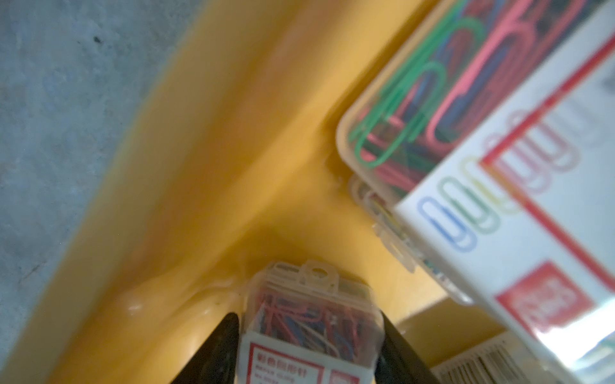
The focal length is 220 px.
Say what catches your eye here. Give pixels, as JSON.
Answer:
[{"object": "storage box", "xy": [232, 166]}]

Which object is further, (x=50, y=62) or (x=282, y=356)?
(x=50, y=62)

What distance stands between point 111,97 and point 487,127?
0.489ft

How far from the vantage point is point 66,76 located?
0.108 meters

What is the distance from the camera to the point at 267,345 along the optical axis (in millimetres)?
66

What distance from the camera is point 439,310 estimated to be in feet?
0.302

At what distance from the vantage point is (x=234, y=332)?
7.8cm

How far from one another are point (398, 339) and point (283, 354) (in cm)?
3.5

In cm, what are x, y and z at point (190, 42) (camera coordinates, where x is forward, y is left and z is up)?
(9.4, 4.9, 6.3)

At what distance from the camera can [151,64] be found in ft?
0.326

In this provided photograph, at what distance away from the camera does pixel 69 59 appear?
0.106m

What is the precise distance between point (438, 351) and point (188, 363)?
102mm

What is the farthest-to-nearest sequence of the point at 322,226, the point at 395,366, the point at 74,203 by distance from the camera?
1. the point at 74,203
2. the point at 322,226
3. the point at 395,366

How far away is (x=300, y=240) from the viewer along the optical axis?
9.4 centimetres

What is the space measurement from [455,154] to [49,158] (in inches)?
7.41

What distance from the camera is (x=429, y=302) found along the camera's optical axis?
9.2 centimetres

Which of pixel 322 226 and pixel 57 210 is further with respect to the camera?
pixel 57 210

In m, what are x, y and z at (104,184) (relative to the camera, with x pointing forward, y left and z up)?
(0.116, 0.107, 0.006)
